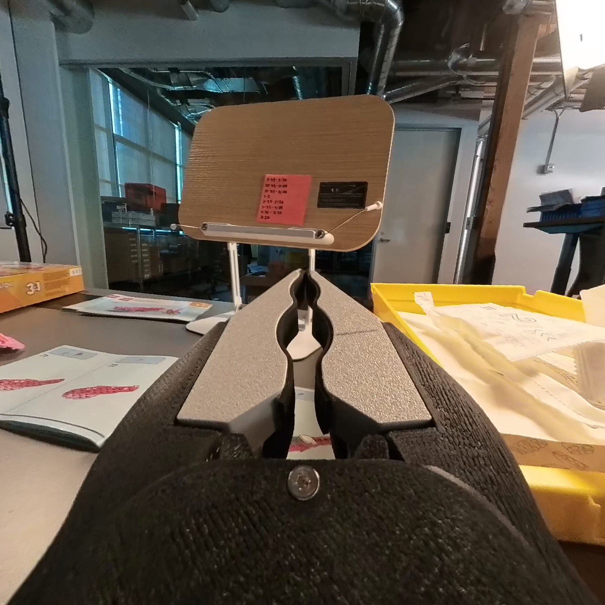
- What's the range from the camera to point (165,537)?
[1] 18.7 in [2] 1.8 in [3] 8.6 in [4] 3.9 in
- [2]
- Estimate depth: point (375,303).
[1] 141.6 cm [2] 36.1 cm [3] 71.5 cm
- [2]
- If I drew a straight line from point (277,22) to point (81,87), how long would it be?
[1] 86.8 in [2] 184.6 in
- [1]
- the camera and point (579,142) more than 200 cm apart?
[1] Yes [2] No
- [1]
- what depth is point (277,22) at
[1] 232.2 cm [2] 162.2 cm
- [1]
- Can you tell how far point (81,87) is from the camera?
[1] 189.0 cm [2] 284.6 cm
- [2]
